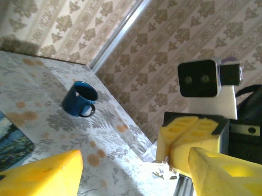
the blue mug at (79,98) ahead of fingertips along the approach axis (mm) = 352
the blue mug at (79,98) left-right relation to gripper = left
